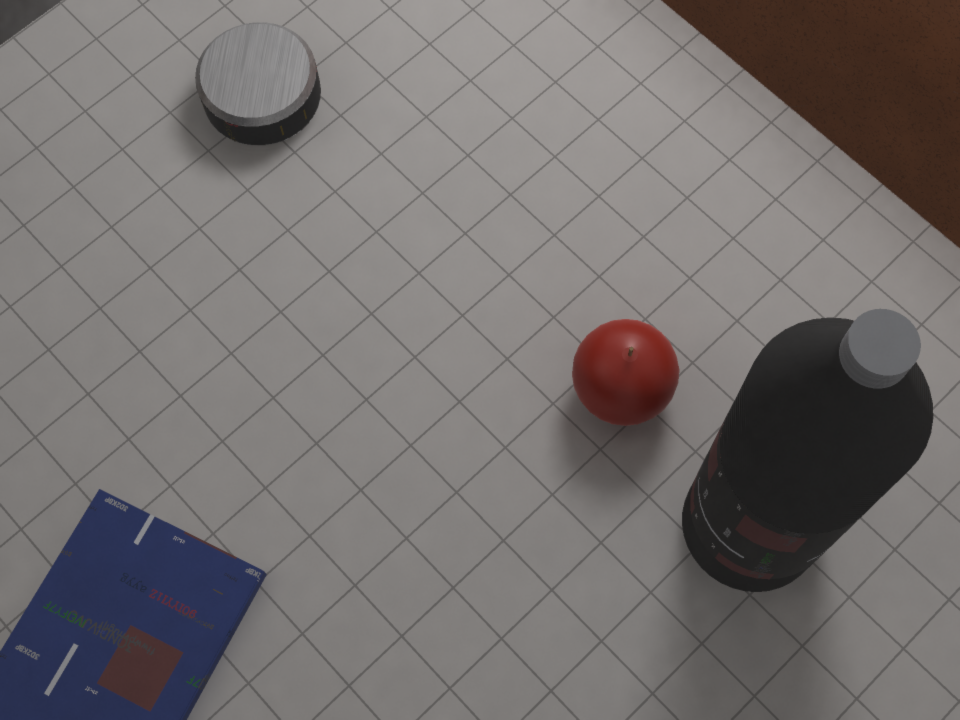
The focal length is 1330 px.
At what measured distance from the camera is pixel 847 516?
2.151 ft

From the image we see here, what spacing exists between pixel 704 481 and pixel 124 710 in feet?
1.217

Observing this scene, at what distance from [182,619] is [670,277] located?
0.390 m

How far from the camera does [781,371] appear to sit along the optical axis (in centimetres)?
60.7

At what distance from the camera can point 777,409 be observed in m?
0.606

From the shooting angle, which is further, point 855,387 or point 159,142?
point 159,142

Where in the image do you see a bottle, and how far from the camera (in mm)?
(808, 447), 599 mm

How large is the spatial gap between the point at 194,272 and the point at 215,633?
251mm

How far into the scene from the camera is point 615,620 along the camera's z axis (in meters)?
0.822

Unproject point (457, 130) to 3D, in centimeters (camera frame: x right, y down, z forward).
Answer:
(-1.6, -16.4, 94.7)

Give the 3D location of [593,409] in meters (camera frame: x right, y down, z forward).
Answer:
(0.071, 0.031, 0.835)

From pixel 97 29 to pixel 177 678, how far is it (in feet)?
1.587

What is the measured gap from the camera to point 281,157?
0.941 m

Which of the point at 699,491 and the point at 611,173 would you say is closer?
the point at 699,491

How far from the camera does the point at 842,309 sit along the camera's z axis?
35.21 inches

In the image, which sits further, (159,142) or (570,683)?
(159,142)

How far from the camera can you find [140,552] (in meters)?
0.829

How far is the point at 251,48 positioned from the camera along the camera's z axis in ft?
3.061
